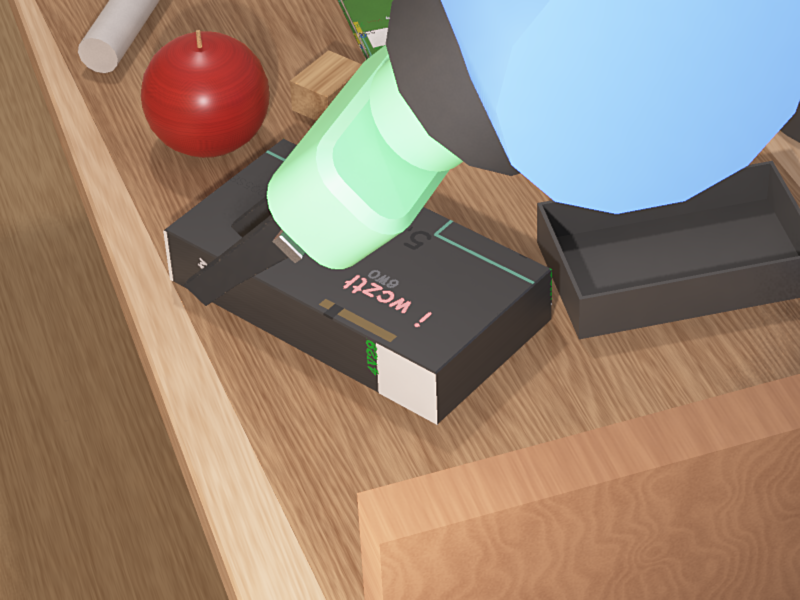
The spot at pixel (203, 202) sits 1.217 metres from the camera.
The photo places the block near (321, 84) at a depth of 1.313 metres.
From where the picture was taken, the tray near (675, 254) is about 1.223 metres away.
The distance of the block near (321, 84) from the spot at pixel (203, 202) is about 0.133 metres.
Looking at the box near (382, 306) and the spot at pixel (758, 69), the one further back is the box near (382, 306).
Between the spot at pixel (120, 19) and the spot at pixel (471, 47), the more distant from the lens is the spot at pixel (120, 19).
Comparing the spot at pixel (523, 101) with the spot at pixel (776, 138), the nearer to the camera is the spot at pixel (523, 101).
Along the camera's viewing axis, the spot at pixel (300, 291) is 1.163 metres out.
